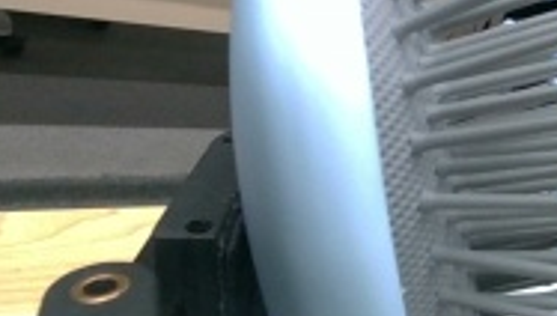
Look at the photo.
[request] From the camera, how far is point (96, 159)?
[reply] around 1.458m
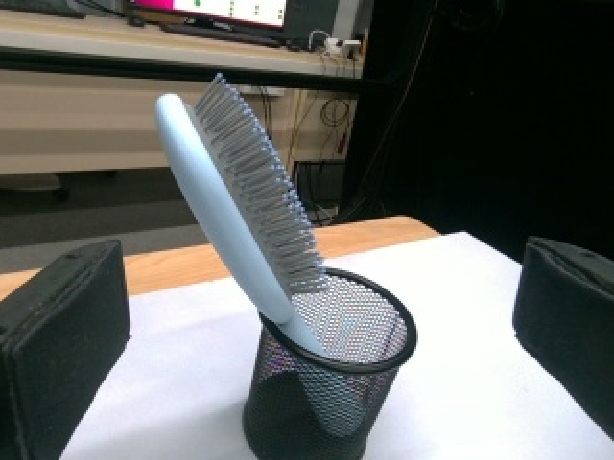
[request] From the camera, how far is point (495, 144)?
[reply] around 1.382m
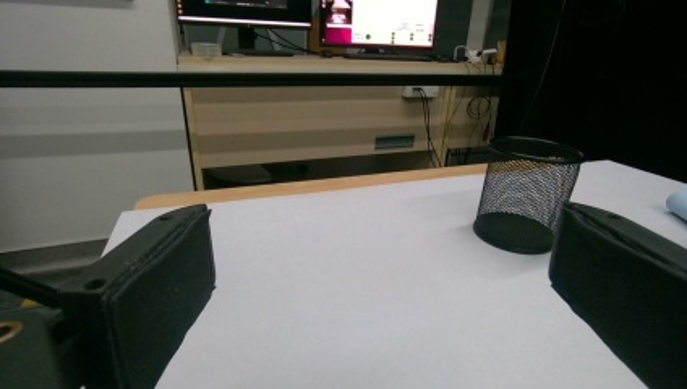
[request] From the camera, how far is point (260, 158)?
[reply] around 1.500m
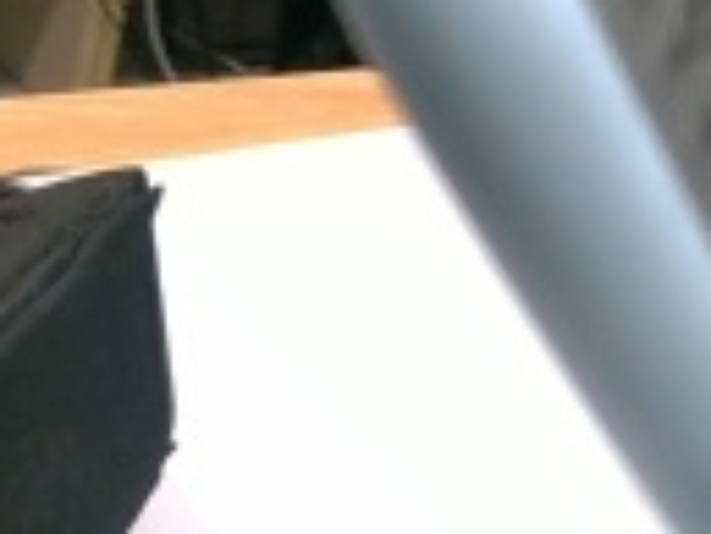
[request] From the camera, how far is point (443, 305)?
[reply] around 0.467m
